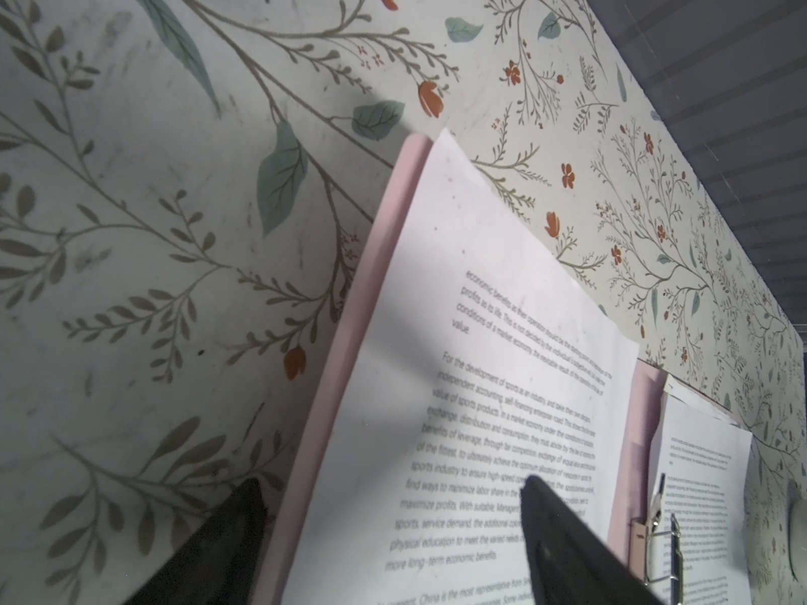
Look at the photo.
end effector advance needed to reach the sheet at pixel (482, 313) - 67 millimeters
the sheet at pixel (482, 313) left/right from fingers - 41 millimeters to the right
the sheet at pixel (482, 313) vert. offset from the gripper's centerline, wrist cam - 18 millimeters up
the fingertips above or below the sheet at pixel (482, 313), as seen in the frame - below
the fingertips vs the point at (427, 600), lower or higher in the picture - higher
